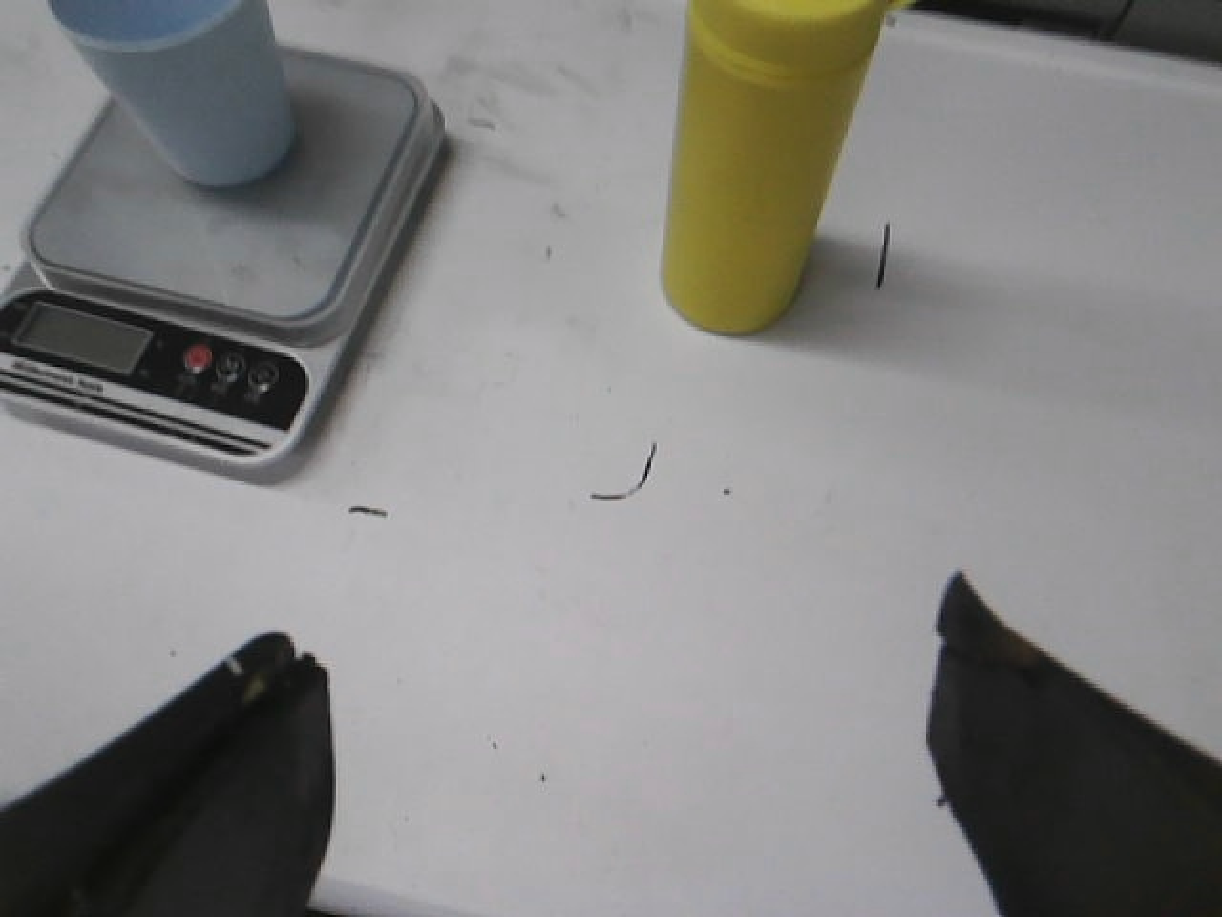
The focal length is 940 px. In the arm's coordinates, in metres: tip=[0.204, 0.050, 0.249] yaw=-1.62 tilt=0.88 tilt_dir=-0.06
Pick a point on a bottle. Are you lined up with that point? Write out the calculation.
Bottle: at (774, 67)
Spot straight below the gripper: (620, 880)
Error right in the picture ≈ 0.050 m
Error up in the picture ≈ 0.208 m
Picture right, in the arm's axes = (cos(yaw), sin(yaw)) = (cos(-1.62), sin(-1.62)) = (-0.049, -0.999)
Picture up, in the arm's axes = (-sin(yaw), cos(yaw)) = (0.999, -0.049)
Move = error right × picture right + error up × picture up = 0.050 × (-0.049, -0.999) + 0.208 × (0.999, -0.049) = (0.205, -0.060) m
Goal = tip + move = (0.204, 0.050) + (0.205, -0.060) = (0.409, -0.010) m
Distance to move = √(0.205² + (-0.060)²) = 0.214 m
Lined up (within 0.02 m)? 0.214 ≥ 0.02, so no
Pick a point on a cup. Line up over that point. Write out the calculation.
Cup: at (193, 67)
Spot straight below the gripper: (620, 880)
Error right in the picture ≈ -0.149 m
Error up in the picture ≈ 0.255 m
Picture right, in the arm's axes = (cos(yaw), sin(yaw)) = (cos(-1.62), sin(-1.62)) = (-0.049, -0.999)
Picture up, in the arm's axes = (-sin(yaw), cos(yaw)) = (0.999, -0.049)
Move = error right × picture right + error up × picture up = -0.149 × (-0.049, -0.999) + 0.255 × (0.999, -0.049) = (0.262, 0.136) m
Goal = tip + move = (0.204, 0.050) + (0.262, 0.136) = (0.466, 0.186) m
Distance to move = √(0.262² + 0.136²) = 0.295 m
Lined up to begin with (within 0.02 m)? 0.295 ≥ 0.02, so no
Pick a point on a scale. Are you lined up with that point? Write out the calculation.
Scale: at (184, 319)
Spot straight below the gripper: (620, 880)
Error right in the picture ≈ -0.179 m
Error up in the picture ≈ 0.213 m
Picture right, in the arm's axes = (cos(yaw), sin(yaw)) = (cos(-1.62), sin(-1.62)) = (-0.049, -0.999)
Picture up, in the arm's axes = (-sin(yaw), cos(yaw)) = (0.999, -0.049)
Move = error right × picture right + error up × picture up = -0.179 × (-0.049, -0.999) + 0.213 × (0.999, -0.049) = (0.222, 0.168) m
Goal = tip + move = (0.204, 0.050) + (0.222, 0.168) = (0.426, 0.218) m
Distance to move = √(0.222² + 0.168²) = 0.278 m
Lined up (within 0.02 m)? 0.278 ≥ 0.02, so no
